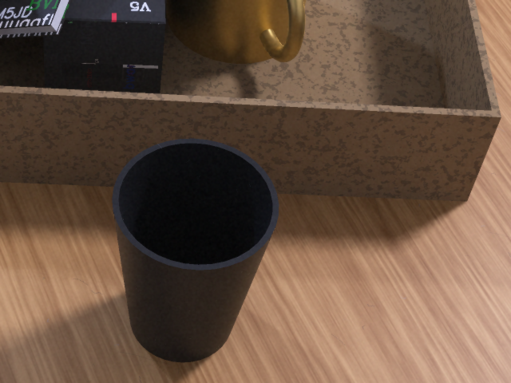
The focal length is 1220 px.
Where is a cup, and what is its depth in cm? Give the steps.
Pixel: (190, 226)
Edge pixels: (120, 260), (271, 237)
Apparent size = √((271 - 120)² + (260 - 237)²) = 153 px
Physical size ≈ 7.5 cm
Distance = focal length × physical size / apparent size = 1220 × 7.5 / 153 = 59.8 cm
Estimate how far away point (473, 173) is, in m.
0.705
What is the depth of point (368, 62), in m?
0.786
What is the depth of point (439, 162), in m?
0.696
